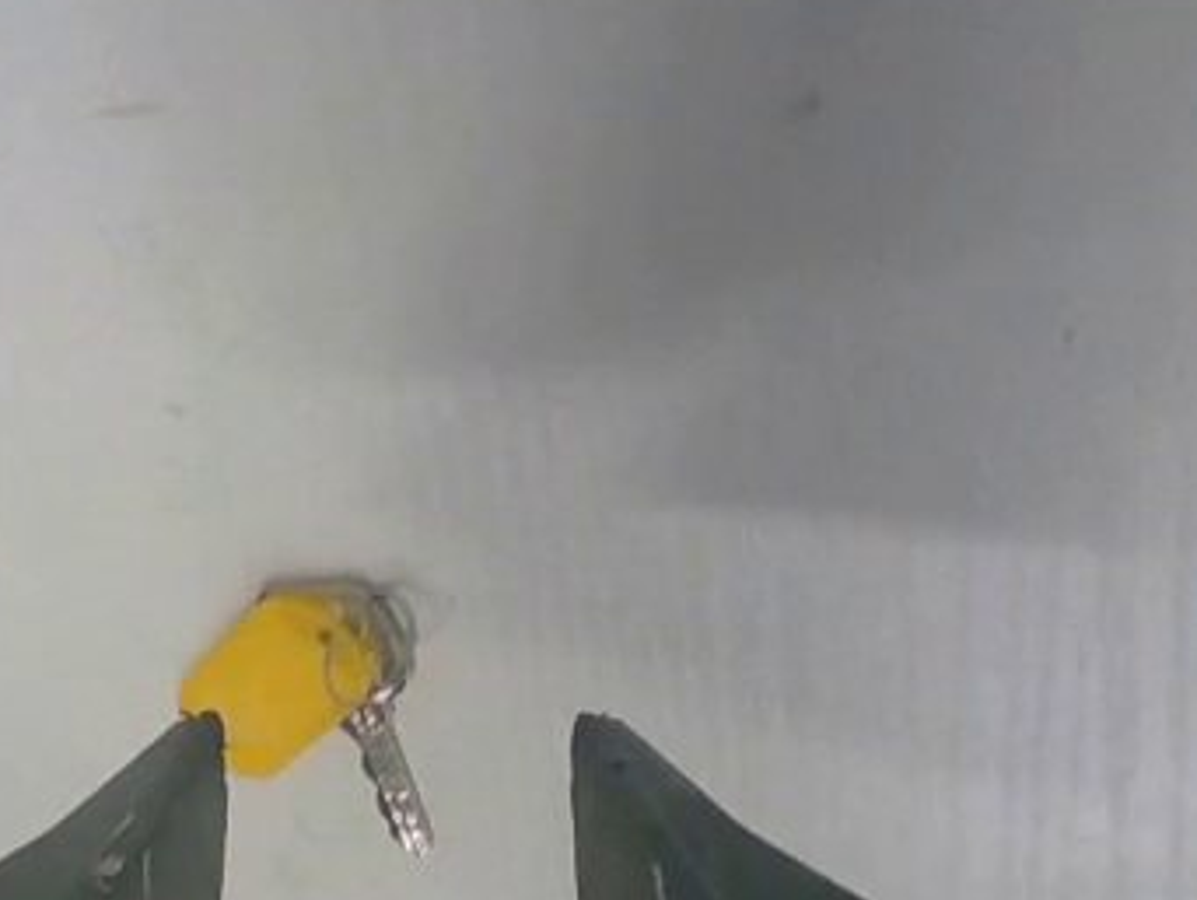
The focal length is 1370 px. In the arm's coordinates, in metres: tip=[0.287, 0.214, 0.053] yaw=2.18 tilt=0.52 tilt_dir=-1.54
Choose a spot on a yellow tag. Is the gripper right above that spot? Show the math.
Yellow tag: at (292, 670)
Going straight down, the gripper lands at: (549, 540)
Offset right in the picture ≈ -0.035 m
Offset up in the picture ≈ -0.026 m
Picture right, in the arm's axes = (cos(yaw), sin(yaw)) = (cos(2.18), sin(2.18)) = (-0.572, 0.820)
Picture up, in the arm's axes = (-sin(yaw), cos(yaw)) = (-0.820, -0.572)
Move = offset right × picture right + offset up × picture up = -0.035 × (-0.572, 0.820) + (-0.026) × (-0.820, -0.572) = (0.041, -0.014) m
Goal = tip + move = (0.287, 0.214) + (0.041, -0.014) = (0.328, 0.200) m
Length of the move = √(0.041² + (-0.014)²) = 0.043 m
Lined up (within 0.02 m)? 0.043 ≥ 0.02, so no
